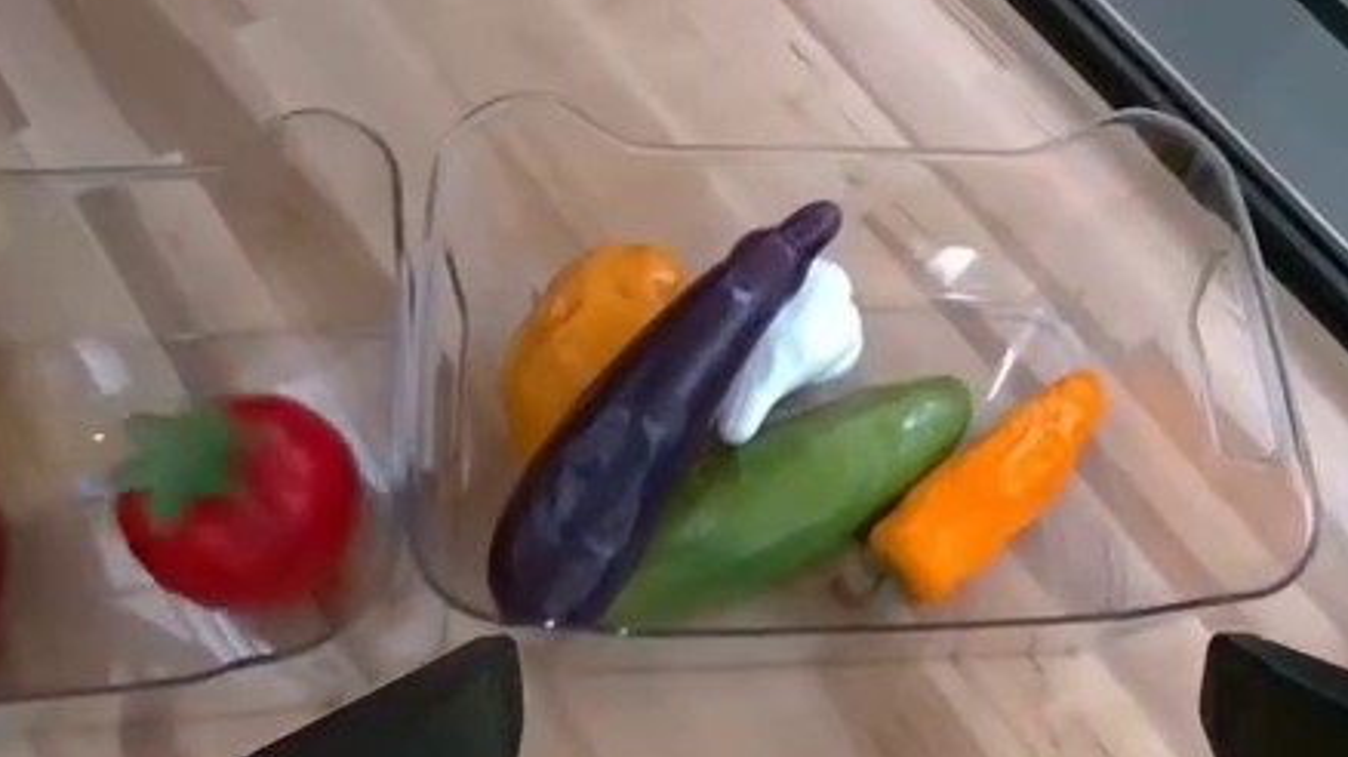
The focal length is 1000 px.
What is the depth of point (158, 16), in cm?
43.4
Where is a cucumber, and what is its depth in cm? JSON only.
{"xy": [786, 490], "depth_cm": 33.9}
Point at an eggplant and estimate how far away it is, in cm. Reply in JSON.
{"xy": [653, 413], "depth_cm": 30.2}
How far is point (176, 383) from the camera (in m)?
0.376
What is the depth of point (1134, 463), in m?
0.404
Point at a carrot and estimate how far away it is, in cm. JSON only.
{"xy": [995, 481], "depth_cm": 35.5}
